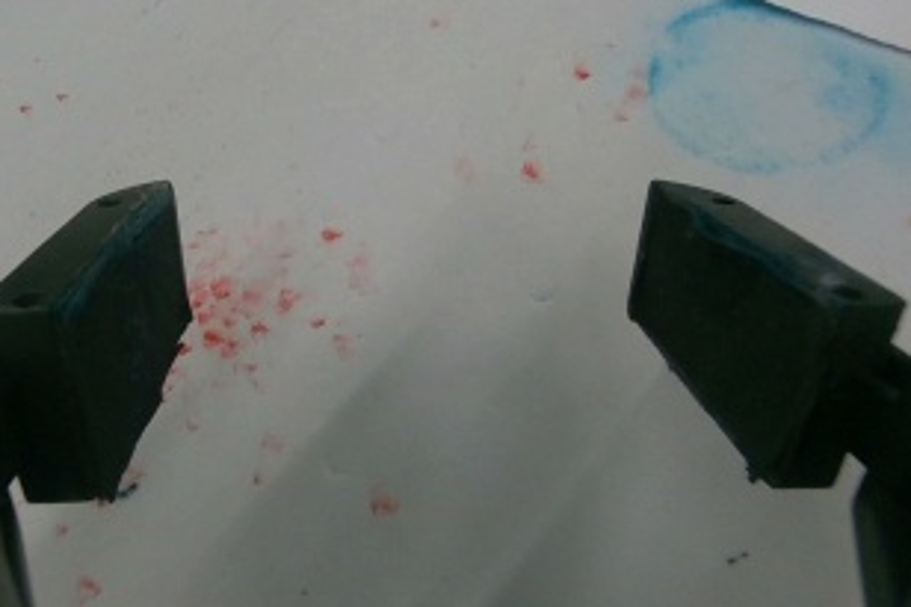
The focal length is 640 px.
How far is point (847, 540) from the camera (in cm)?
9.7
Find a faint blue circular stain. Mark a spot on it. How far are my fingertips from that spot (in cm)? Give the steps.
Where the fingertips would meet: at (404, 236), depth ≈ 10.8 cm
Faint blue circular stain: at (767, 87), depth ≈ 13.6 cm
Forward = object depth - fingertip depth = 13.6 - 10.8 = 2.8 cm
Right of the fingertips ≈ 7.9 cm
Down from the fingertips ≈ -3.3 cm
Straight-line distance = sqrt(forward^2 + right^2 + down^2) = sqrt(2.8^2 + 7.9^2 + (-3.3)^2) = 9.0 cm
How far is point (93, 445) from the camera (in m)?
0.076
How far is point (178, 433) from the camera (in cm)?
13.0
